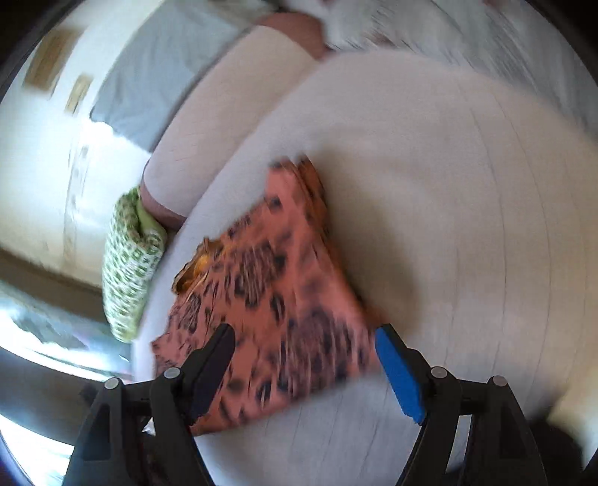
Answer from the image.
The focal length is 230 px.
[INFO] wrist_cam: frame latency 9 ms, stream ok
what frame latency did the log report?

9 ms

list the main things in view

Floral-print cloth, pale cushioned surface, several cushions, two gripper fingers

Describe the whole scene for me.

A folded reddish-orange cloth with a dark floral print lies on a pale, cushioned surface that looks like a sofa or bed. Pillows or cushions in grey, beige and green-and-white sit along the far side. Two dark gripper fingers reach in from the bottom, one with a blue pad showing.

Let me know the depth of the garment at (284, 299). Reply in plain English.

That's 211 millimetres.

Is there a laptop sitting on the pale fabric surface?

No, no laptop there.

